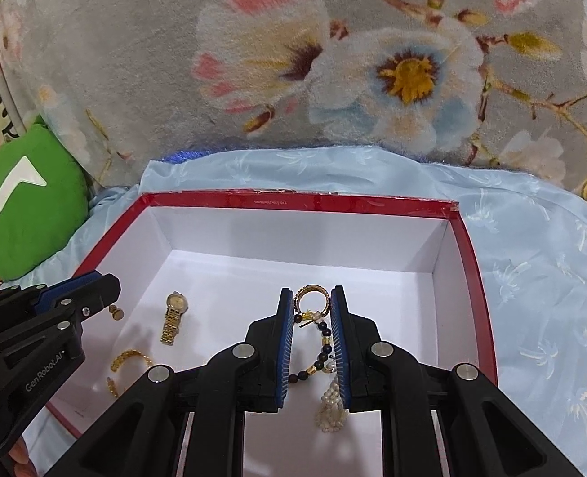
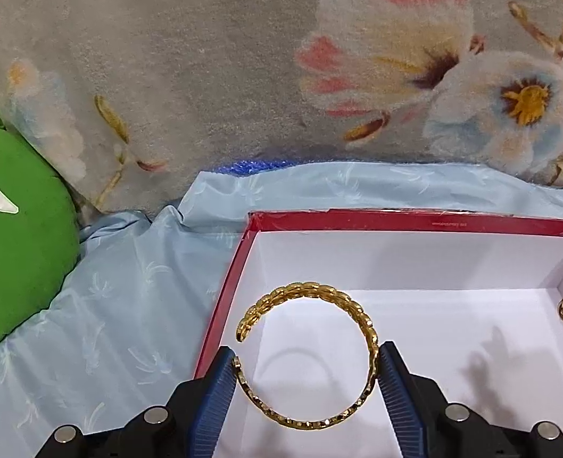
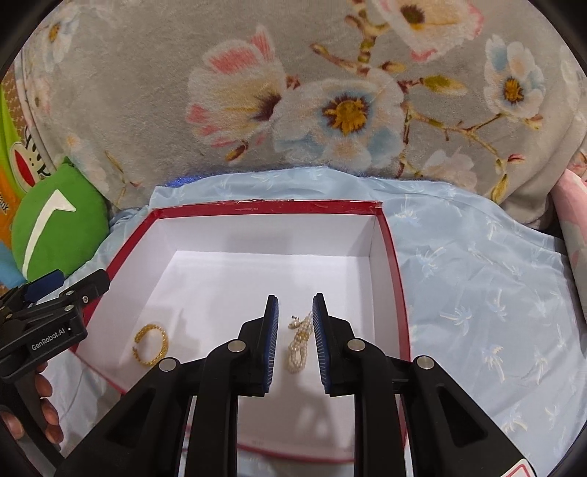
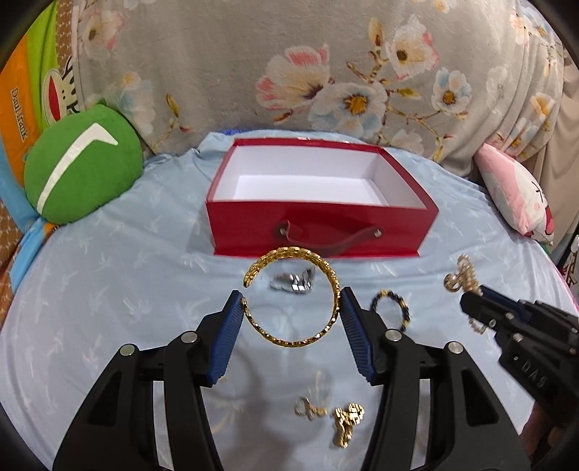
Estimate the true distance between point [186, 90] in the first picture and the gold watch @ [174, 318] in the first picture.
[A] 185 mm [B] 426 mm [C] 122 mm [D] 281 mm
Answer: D
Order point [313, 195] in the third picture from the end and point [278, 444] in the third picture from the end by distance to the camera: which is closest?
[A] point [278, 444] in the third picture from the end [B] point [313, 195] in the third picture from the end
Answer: A
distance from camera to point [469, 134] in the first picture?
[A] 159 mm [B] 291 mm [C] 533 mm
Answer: B
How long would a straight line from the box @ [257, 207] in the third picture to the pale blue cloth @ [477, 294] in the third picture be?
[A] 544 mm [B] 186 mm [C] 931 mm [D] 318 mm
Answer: D
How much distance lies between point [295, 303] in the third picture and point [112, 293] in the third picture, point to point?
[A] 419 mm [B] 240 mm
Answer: B
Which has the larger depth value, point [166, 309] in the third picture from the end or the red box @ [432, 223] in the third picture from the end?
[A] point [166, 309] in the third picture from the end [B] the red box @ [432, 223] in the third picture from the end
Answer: A
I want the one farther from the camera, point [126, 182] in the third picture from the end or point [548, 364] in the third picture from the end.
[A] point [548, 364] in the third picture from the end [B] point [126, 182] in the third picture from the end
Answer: B
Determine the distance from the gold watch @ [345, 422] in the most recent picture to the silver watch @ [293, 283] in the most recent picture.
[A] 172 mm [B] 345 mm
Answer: A
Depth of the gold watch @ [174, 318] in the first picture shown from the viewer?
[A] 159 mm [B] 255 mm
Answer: B
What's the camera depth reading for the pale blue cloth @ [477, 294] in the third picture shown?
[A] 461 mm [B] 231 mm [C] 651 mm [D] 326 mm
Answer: B
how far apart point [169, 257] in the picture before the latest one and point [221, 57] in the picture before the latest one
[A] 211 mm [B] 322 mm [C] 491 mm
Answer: B
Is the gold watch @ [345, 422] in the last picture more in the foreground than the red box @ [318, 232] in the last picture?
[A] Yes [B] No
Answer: A
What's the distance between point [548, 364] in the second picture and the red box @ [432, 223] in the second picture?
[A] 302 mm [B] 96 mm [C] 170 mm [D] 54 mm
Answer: C
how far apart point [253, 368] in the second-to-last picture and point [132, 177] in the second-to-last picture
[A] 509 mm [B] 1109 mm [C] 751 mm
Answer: A
